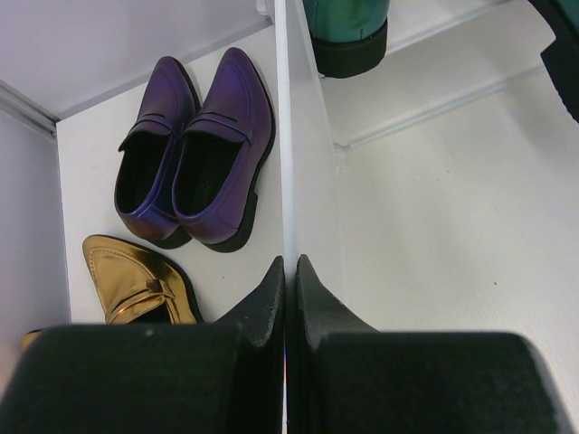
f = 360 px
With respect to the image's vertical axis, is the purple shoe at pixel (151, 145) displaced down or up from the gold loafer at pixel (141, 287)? Up
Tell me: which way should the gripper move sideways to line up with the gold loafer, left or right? Left
